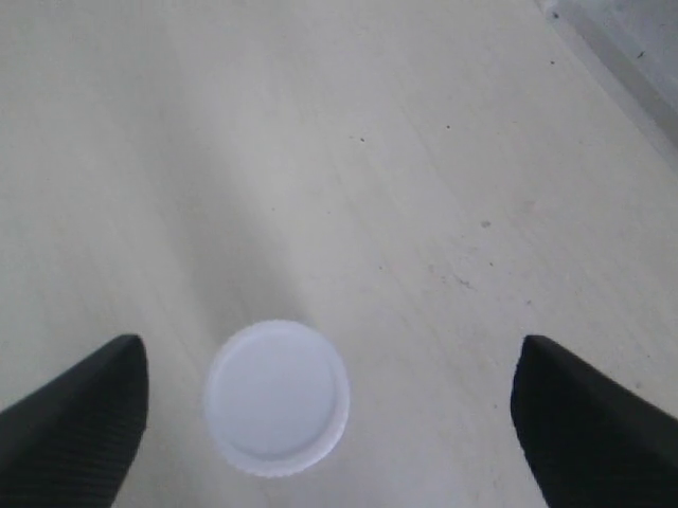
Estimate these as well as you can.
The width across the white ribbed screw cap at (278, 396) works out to 3.5 centimeters.
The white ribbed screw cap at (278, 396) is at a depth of 12.5 centimeters.
